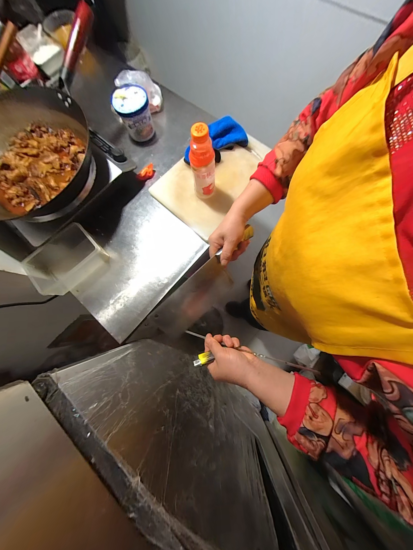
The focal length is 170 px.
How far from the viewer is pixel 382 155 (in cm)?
14.9

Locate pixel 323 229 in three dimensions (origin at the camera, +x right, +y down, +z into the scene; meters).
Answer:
(0.127, -0.050, 0.191)

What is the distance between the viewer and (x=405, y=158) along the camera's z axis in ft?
0.467

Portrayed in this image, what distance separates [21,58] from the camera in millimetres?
689

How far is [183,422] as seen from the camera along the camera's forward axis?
350 millimetres

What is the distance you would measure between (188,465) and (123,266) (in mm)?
493

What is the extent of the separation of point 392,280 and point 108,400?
367 millimetres

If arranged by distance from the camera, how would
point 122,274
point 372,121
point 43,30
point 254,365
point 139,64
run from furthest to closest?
point 139,64 > point 43,30 > point 122,274 > point 254,365 > point 372,121

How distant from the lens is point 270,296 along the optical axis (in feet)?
1.300

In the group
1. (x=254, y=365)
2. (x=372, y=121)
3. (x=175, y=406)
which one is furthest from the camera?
(x=175, y=406)

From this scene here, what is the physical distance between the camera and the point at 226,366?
30.3 cm

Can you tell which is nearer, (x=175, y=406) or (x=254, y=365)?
(x=254, y=365)

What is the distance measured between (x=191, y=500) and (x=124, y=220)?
65.5cm

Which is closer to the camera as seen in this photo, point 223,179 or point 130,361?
point 130,361

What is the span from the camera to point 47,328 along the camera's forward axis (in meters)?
0.731

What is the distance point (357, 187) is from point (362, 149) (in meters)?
0.032

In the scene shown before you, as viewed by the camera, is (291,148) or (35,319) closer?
(291,148)

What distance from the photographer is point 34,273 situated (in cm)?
51.8

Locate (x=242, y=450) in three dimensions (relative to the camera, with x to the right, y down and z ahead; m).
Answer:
(0.091, 0.445, 0.441)

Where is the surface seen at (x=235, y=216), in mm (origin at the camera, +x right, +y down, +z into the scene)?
(59, -121, 362)

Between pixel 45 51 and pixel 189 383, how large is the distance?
1.503 metres

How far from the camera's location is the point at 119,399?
0.278 m

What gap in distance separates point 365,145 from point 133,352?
1.675 ft
